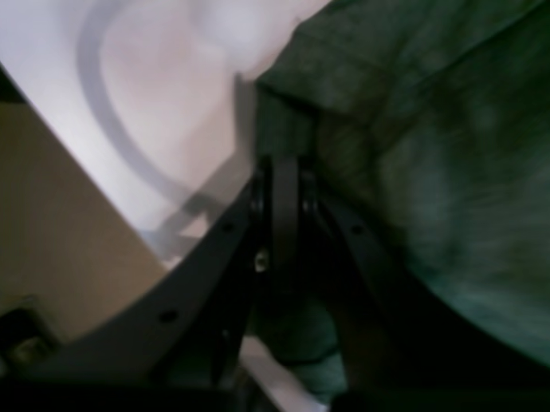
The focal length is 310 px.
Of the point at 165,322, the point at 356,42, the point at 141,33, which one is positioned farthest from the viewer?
the point at 141,33

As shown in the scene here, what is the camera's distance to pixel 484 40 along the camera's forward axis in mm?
87

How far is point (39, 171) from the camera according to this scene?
3.740 ft

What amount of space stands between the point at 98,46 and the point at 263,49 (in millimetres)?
80

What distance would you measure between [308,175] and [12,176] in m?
1.471

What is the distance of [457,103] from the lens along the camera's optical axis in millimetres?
92

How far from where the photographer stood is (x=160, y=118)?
5.66 inches

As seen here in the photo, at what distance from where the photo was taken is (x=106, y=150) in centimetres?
16.0

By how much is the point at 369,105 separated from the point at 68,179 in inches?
49.04

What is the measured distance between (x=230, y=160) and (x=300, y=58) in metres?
0.053

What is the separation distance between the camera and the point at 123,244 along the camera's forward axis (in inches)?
43.41

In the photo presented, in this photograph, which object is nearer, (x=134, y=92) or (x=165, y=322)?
(x=165, y=322)

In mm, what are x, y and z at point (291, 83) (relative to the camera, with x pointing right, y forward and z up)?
(6, 105, 41)

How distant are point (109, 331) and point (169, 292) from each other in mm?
12

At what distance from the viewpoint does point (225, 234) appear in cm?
8.2

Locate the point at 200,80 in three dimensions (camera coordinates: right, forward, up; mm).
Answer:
(-31, 131, 52)

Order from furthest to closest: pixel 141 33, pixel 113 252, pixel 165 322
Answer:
pixel 113 252 > pixel 141 33 > pixel 165 322

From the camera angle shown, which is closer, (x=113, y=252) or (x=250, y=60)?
(x=250, y=60)

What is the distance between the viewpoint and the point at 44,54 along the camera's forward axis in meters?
0.155

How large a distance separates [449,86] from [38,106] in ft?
0.626

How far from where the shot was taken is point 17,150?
3.768 feet

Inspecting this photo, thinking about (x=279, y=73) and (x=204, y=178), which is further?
(x=204, y=178)

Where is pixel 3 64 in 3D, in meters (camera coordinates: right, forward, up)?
(-0.140, 0.167, 0.073)
